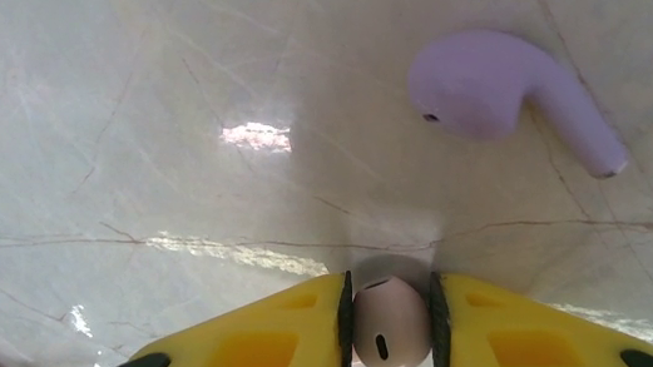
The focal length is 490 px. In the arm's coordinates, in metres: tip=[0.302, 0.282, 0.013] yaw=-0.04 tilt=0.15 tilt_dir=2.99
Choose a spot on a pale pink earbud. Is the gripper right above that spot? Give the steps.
Pale pink earbud: at (390, 323)
Spot straight below the gripper: (391, 300)
Offset right in the picture ≈ 0.001 m
Offset up in the picture ≈ 0.002 m
Picture right, in the arm's axes = (cos(yaw), sin(yaw)) = (cos(-0.04), sin(-0.04)) = (0.999, -0.040)
Picture up, in the arm's axes = (-sin(yaw), cos(yaw)) = (0.040, 0.999)
Move = offset right · picture right + offset up · picture up = 0.001 · (0.999, -0.040) + 0.002 · (0.040, 0.999) = (0.001, 0.002) m
New position = tip + move = (0.302, 0.282) + (0.001, 0.002) = (0.303, 0.284) m
Length of the move = √(0.001² + 0.002²) = 0.002 m
Lined up (within 0.02 m)? 0.002 < 0.02, so yes
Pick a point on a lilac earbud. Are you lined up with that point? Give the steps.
Lilac earbud: at (503, 95)
Spot straight below the gripper: (391, 300)
Offset right in the picture ≈ 0.015 m
Offset up in the picture ≈ 0.048 m
Picture right, in the arm's axes = (cos(yaw), sin(yaw)) = (cos(-0.04), sin(-0.04)) = (0.999, -0.040)
Picture up, in the arm's axes = (-sin(yaw), cos(yaw)) = (0.040, 0.999)
Move = offset right · picture right + offset up · picture up = 0.015 · (0.999, -0.040) + 0.048 · (0.040, 0.999) = (0.017, 0.047) m
New position = tip + move = (0.302, 0.282) + (0.017, 0.047) = (0.319, 0.329) m
Length of the move = √(0.017² + 0.047²) = 0.050 m
Lined up (within 0.02 m)? 0.050 ≥ 0.02, so no
